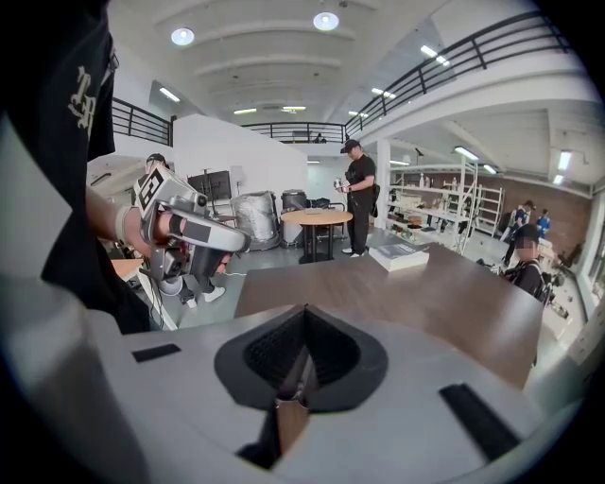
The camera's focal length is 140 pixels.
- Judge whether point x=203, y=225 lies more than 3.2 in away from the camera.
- yes
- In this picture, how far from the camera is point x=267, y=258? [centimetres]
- approx. 241.0 cm
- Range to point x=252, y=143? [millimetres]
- approx. 3274 mm
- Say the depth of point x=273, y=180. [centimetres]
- approx. 371.0 cm
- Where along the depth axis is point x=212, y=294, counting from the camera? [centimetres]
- approx. 145.7 cm
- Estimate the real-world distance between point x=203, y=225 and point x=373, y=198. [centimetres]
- approx. 208.0 cm
